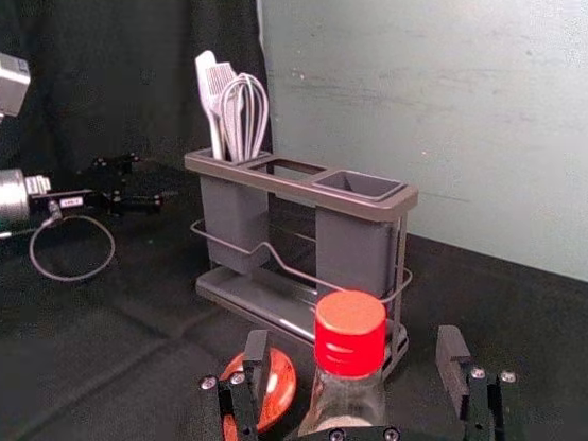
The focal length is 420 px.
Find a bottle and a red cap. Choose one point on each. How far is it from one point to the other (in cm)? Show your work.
Bottle: at (348, 392), depth ≈ 16.7 cm
Red cap: at (350, 316), depth ≈ 16.8 cm
Gap across the image ≈ 3.1 cm
Depth gap = 16.8 - 16.7 = 0.1 cm
Distance = √(gap across the image² + depth gap²) = √(3.1² + 0.1²) = 3.1 cm
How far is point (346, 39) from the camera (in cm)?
91.0
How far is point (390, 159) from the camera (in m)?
0.939
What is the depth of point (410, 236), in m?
0.606
